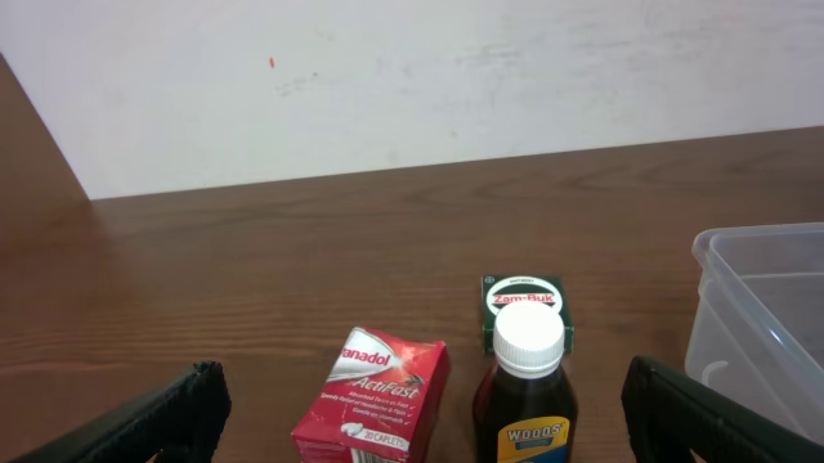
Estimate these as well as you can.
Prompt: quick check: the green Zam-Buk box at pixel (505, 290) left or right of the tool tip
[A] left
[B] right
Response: B

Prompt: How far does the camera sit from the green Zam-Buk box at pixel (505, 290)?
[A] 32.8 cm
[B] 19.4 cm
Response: A

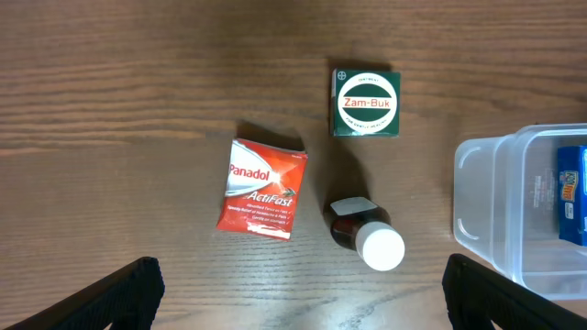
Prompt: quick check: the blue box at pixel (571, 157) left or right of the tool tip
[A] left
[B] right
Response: B

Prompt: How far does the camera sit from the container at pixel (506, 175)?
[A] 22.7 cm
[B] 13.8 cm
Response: A

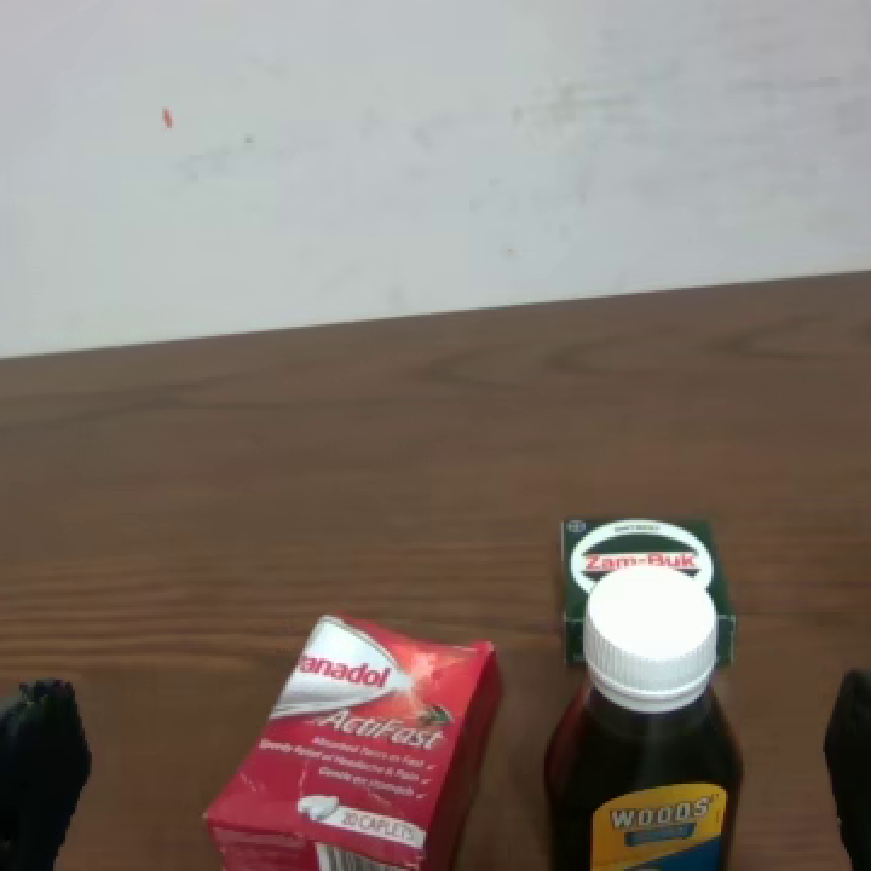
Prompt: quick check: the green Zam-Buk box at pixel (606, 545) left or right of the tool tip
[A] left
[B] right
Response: B

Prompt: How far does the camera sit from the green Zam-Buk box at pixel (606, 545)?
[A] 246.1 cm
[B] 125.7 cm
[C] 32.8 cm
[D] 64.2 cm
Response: C

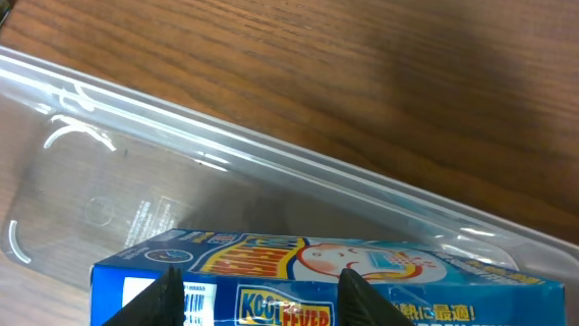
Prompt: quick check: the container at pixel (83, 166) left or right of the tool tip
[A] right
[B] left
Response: B

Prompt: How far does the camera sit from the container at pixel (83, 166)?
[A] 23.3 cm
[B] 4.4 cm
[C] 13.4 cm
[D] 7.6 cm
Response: A

